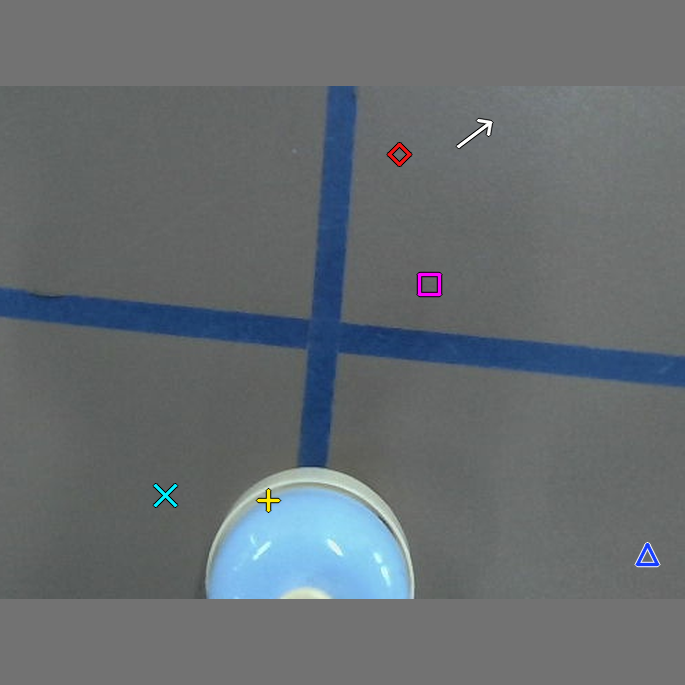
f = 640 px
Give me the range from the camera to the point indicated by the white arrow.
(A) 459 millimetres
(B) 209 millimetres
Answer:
(B) 209 millimetres
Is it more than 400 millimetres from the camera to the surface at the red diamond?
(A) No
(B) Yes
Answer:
(A) No
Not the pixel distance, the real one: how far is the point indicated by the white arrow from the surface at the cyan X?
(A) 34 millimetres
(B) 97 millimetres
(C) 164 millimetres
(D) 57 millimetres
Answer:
(C) 164 millimetres
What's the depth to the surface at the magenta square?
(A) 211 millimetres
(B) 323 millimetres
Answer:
(A) 211 millimetres
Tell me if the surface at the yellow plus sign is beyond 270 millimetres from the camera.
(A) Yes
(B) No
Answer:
(B) No
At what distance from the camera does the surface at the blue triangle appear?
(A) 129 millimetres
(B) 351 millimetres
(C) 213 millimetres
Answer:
(C) 213 millimetres
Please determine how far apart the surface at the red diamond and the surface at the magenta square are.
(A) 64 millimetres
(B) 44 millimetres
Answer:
(B) 44 millimetres
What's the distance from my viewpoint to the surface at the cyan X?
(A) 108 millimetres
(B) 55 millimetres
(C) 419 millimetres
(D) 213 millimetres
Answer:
(D) 213 millimetres
